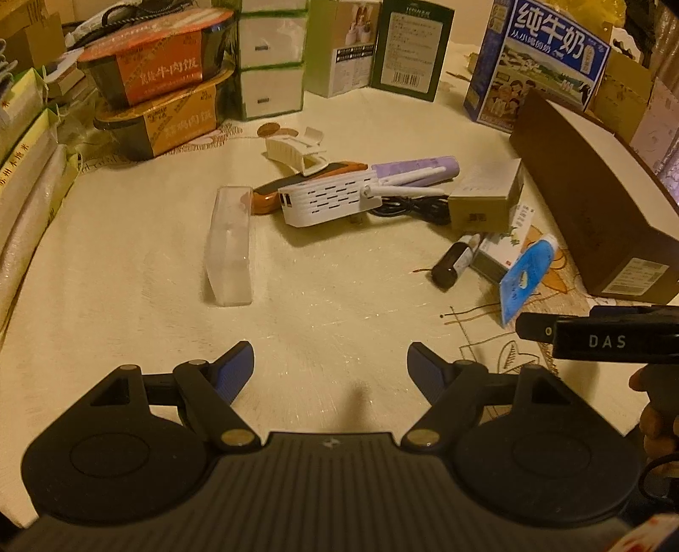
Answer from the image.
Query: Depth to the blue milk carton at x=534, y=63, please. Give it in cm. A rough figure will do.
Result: 38cm.
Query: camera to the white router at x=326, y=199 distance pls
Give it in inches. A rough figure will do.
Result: 10in.
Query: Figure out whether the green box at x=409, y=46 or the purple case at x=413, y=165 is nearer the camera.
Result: The purple case.
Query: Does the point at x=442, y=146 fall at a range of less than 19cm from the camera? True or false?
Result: False.
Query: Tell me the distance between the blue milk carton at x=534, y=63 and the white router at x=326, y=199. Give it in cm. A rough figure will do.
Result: 48cm.
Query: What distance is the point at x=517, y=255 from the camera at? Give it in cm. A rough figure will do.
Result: 27cm.
